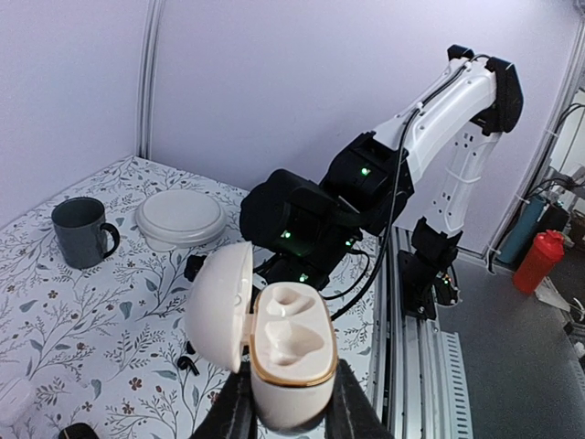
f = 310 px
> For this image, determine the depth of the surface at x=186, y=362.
0.338 meters
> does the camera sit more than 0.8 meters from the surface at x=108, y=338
no
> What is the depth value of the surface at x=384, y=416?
0.332 meters
